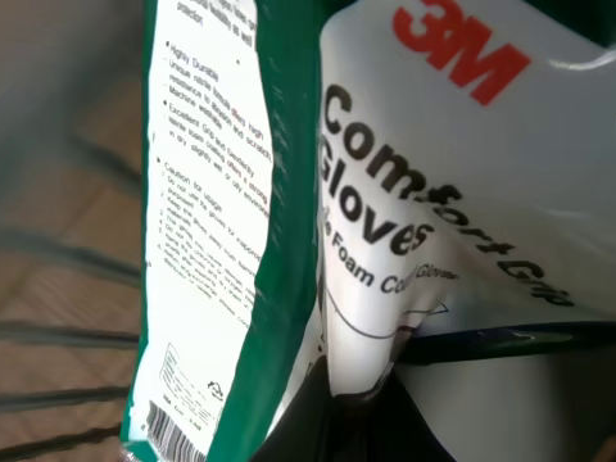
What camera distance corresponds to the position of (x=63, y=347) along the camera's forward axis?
0.20 metres

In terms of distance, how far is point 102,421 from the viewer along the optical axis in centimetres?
23.8

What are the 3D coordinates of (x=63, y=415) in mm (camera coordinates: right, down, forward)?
(-121, 92, 218)

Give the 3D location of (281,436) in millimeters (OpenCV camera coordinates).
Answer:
(-4, 30, 60)

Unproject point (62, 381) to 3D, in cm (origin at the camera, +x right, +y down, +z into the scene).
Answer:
(-11.5, 7.1, 20.5)

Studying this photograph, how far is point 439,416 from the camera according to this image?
26.0 cm

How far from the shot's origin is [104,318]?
0.659ft

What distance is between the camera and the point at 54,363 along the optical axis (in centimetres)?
19.8

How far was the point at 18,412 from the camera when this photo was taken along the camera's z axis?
0.653ft

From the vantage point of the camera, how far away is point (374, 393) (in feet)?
0.24

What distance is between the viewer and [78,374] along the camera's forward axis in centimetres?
20.9

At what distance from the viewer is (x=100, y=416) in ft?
0.77
